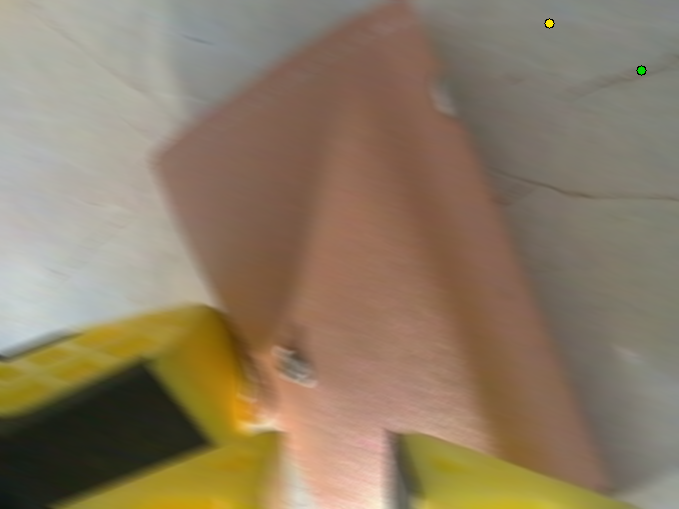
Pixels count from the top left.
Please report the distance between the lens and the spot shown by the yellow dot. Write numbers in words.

Nine centimetres

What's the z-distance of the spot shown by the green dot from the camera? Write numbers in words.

Eight centimetres

